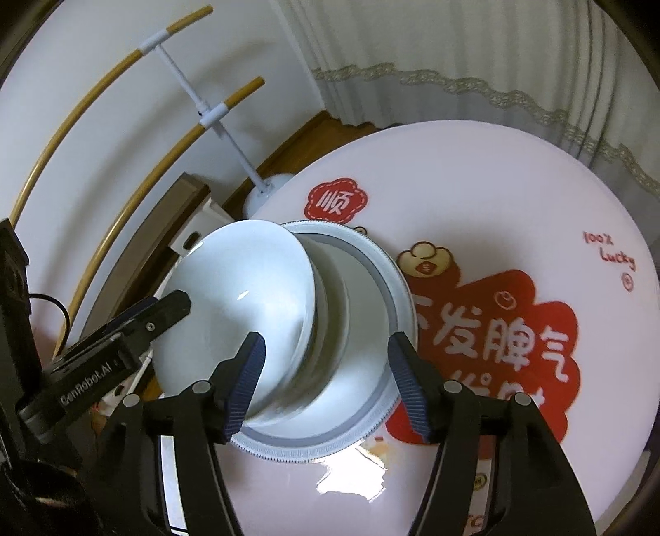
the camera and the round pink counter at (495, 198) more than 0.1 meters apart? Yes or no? Yes
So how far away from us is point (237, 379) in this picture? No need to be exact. Approximately 0.08 meters
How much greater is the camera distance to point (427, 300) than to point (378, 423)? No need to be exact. Approximately 0.06 meters
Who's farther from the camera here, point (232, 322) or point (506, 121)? Point (506, 121)
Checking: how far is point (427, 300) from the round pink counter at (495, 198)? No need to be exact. Approximately 0.14 meters
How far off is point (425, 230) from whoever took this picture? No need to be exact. Approximately 0.24 meters
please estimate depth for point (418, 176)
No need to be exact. Approximately 0.26 meters
